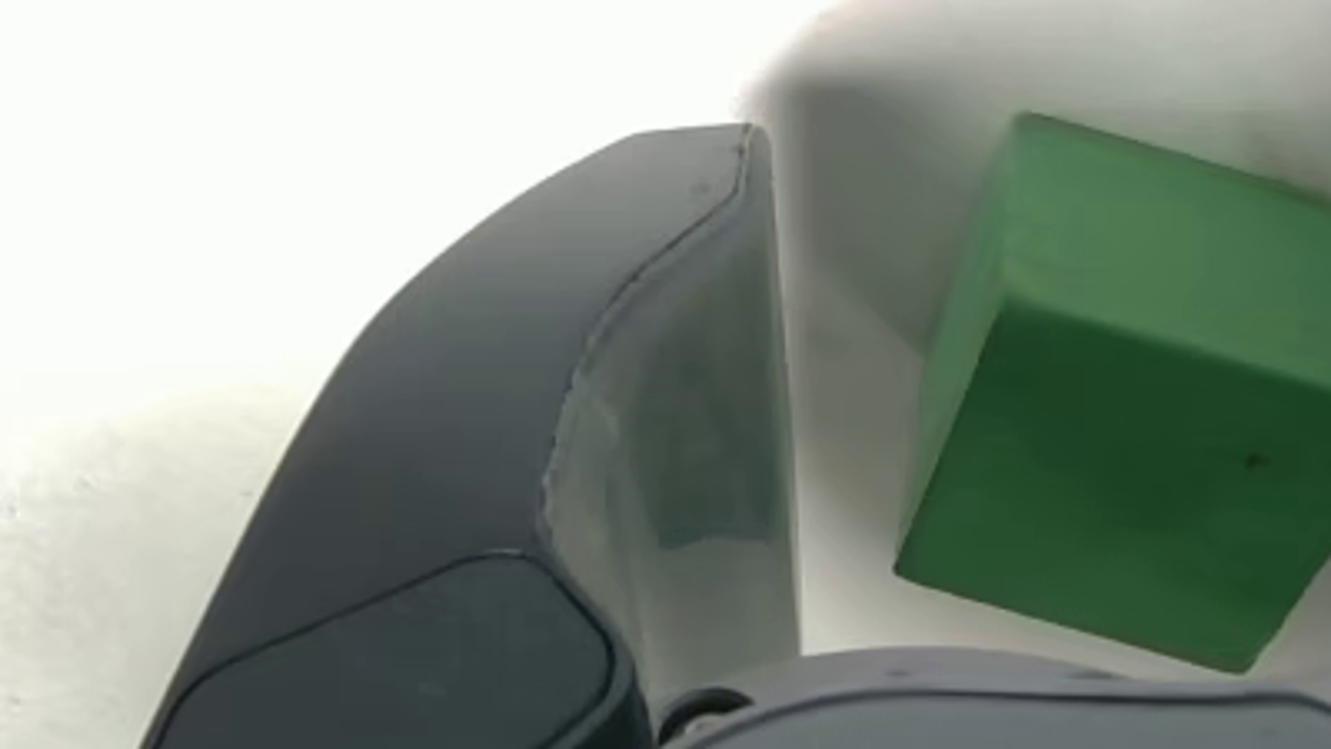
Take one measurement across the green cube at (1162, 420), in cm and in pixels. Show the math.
Physical size ≈ 5.4 cm
Edge pixels: (1102, 634), (1234, 170)
Size in the image = √((1234 - 1102)² + (634 - 170)²) = 482 px
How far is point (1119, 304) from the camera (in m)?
0.121
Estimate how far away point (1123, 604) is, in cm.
13.3
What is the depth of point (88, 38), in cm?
17.4
